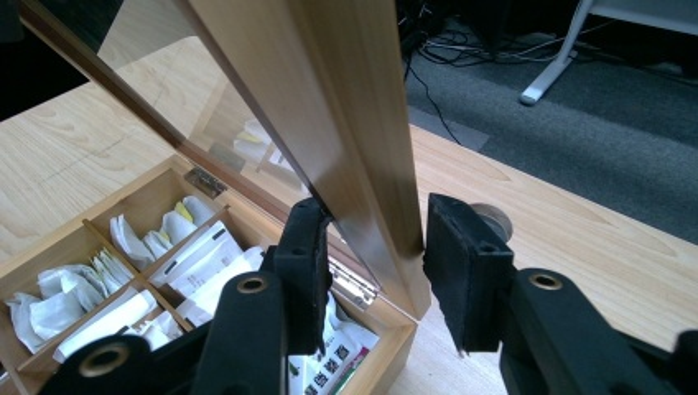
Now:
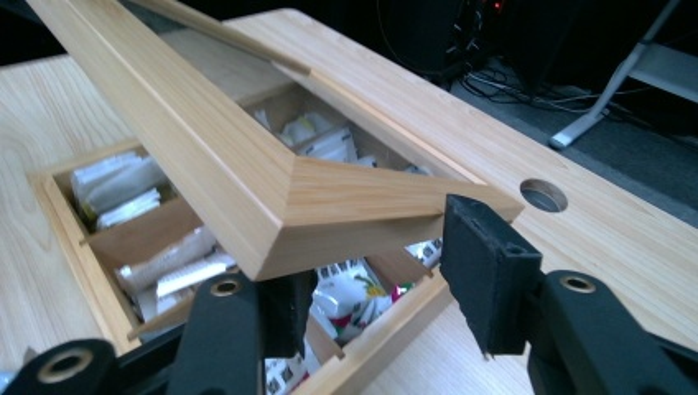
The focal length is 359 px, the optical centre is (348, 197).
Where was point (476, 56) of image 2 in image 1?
[431, 22]
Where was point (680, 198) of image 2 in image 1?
[661, 132]
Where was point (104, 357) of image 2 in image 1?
on the gripper
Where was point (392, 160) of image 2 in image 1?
hidden
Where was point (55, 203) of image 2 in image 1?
out of view
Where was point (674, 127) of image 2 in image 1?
[645, 57]
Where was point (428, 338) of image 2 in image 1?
out of view
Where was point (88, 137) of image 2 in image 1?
out of view
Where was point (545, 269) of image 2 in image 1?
hidden
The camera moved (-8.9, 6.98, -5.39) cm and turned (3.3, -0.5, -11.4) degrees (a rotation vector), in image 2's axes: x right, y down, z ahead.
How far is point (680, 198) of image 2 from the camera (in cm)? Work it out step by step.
Match in image 1: (661, 132)
Lens distortion: small
Corrected for the turn = (661, 132) rotated by (-3.3, 0.5, 11.4) degrees = (670, 216)
Disparity in y = 216 − 198 = 18 px
Pixels from centre = 216 − 197 = 19 px
Depth = (focal length × move down − pixels from centre × move ahead) ÷ disparity = (359 × 6.98 − 19 × (-5.39)) ÷ 18 = (2505.82 − (-102.41)) ÷ 18 = 2608.23 ÷ 18 = 144.9 cm
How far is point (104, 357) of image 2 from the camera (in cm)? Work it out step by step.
Match in image 1: it moves with the camera, so can't triangulate
Depth ≈ 5.4 cm
